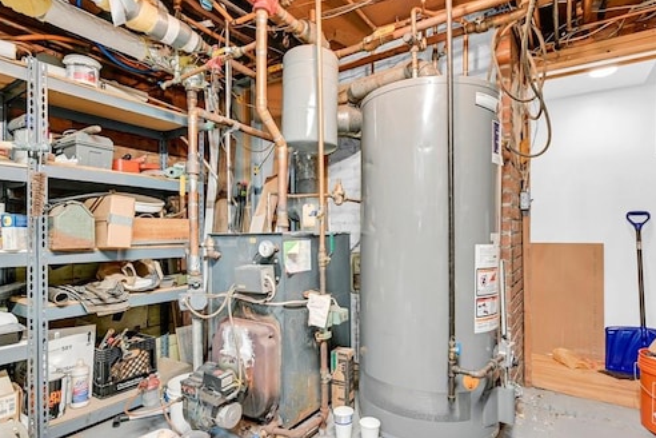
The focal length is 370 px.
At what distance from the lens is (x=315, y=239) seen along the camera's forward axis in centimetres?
192

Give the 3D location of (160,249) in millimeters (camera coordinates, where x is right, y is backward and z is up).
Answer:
(-1016, -2258, -186)

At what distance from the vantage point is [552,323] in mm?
3196

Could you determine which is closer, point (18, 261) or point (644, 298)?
point (18, 261)

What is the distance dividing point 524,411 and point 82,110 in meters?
3.22

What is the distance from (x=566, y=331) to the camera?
10.3 ft

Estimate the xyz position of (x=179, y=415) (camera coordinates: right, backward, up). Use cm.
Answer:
(-76, -187, -101)

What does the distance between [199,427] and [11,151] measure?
1634 mm

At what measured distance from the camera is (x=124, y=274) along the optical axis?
7.43ft

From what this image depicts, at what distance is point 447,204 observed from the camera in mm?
1616

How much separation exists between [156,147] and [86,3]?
96 cm

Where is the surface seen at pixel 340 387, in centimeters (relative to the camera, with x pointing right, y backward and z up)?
(7, -197, -91)

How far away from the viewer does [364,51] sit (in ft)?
8.52

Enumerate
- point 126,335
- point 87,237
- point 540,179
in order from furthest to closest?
point 540,179 > point 126,335 > point 87,237

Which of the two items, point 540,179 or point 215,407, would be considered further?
point 540,179

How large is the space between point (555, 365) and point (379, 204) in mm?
2139

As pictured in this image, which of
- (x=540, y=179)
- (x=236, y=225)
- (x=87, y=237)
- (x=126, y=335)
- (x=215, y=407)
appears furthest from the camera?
(x=540, y=179)

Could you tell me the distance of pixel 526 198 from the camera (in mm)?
2501

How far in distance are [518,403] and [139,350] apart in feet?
7.60

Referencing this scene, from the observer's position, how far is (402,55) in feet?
8.56

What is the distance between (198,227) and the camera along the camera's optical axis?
7.48 feet

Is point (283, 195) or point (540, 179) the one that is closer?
point (283, 195)

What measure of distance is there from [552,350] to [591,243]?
100 centimetres
